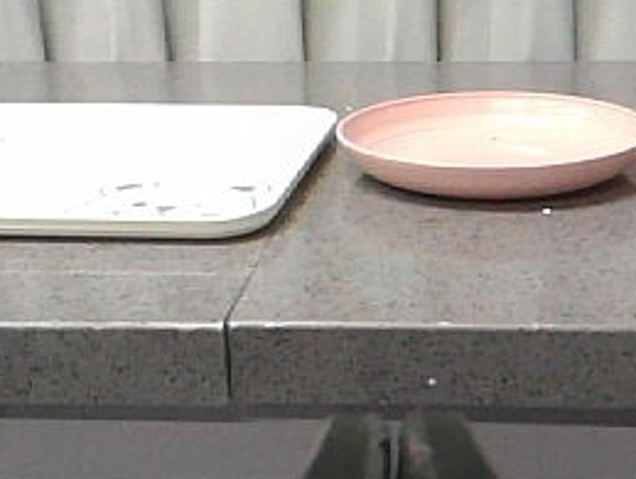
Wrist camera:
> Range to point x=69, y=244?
approximately 660 millimeters
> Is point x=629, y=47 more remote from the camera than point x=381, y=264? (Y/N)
Y
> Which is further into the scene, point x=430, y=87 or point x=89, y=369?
point x=430, y=87
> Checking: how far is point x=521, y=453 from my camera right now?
approximately 549 millimeters
